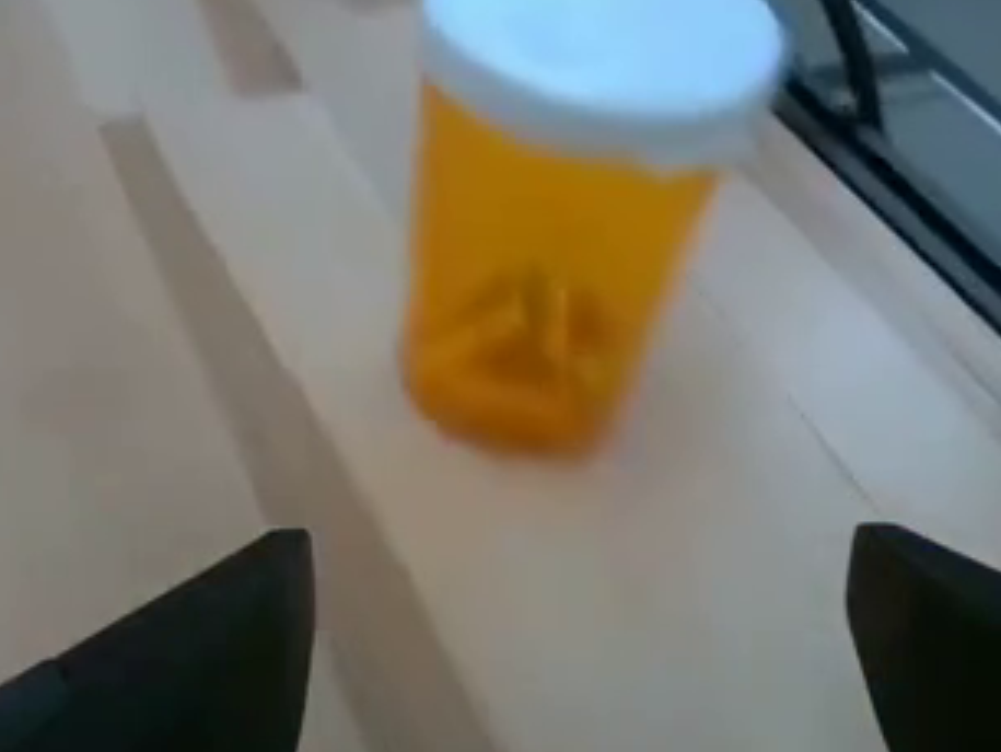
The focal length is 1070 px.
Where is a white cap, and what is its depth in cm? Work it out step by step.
Location: (602, 37)
Endpoints: (426, 9), (782, 68)
Span in pixels = sqrt((782 - 426)^2 + (68 - 9)^2) = 361 px
Real span ≈ 4.8 cm
Distance = focal length * real span / span in pixels = 1070 * 4.8 / 361 = 14.2 cm
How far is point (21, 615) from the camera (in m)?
0.150
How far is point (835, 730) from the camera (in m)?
0.159
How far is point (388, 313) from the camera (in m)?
0.201
